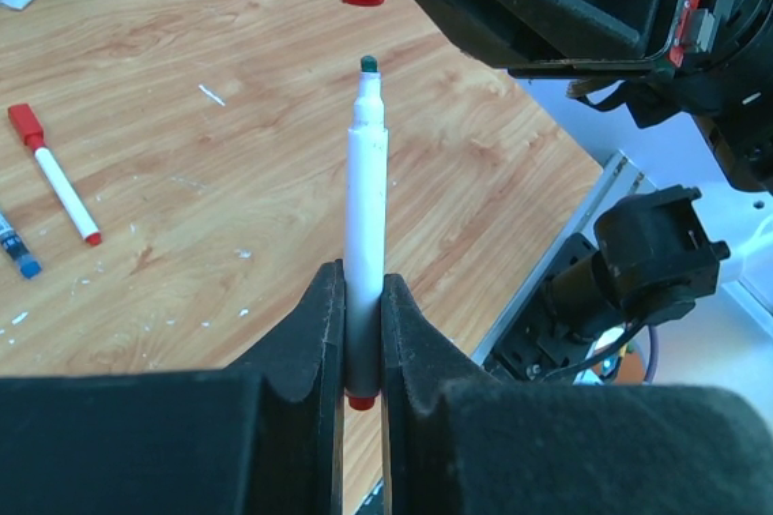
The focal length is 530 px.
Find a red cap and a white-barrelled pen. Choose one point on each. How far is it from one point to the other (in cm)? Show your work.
Red cap: at (22, 116), depth ≈ 33.5 cm
White-barrelled pen: at (366, 135), depth ≈ 11.2 cm
Gap across the image ≈ 22.4 cm
Depth gap = 33.5 − 11.2 = 22.3 cm
Total distance = √(gap across the image² + depth gap²) = √(22.4² + 22.3²) = 31.6 cm
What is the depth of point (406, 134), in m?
0.519
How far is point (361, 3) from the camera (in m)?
0.108
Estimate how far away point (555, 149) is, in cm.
63.4
